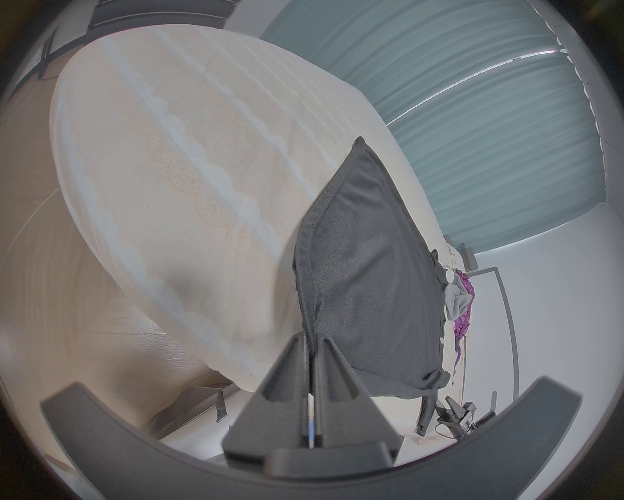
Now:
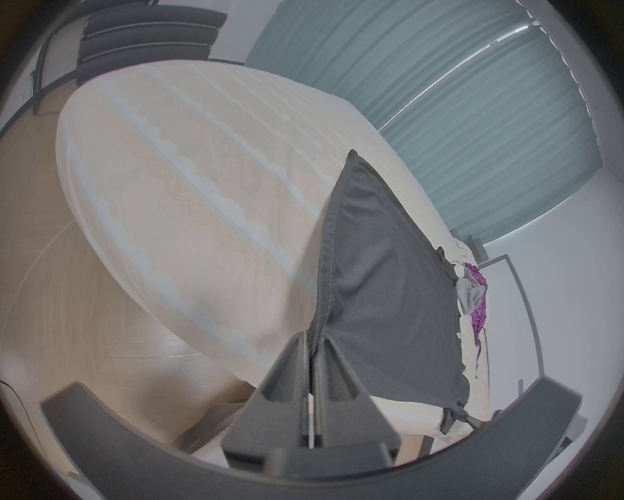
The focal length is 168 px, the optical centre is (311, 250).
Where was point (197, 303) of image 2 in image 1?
[166, 283]
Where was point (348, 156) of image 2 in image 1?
[355, 143]
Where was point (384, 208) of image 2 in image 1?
[386, 202]
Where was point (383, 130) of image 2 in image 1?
[391, 125]
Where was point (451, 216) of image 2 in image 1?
[447, 222]
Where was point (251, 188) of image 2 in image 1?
[245, 158]
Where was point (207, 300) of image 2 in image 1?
[178, 281]
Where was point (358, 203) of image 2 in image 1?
[361, 192]
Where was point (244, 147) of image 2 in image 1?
[244, 113]
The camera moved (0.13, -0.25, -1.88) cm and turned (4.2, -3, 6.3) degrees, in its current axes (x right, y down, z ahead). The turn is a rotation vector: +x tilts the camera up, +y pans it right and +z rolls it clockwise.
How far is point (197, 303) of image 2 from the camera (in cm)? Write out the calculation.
Same point in image 1: (166, 283)
Lens distortion: too large to triangulate
Depth: about 9.6 cm
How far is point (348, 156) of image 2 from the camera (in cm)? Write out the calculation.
Same point in image 1: (355, 143)
Lens distortion: too large to triangulate
Depth: about 32.5 cm
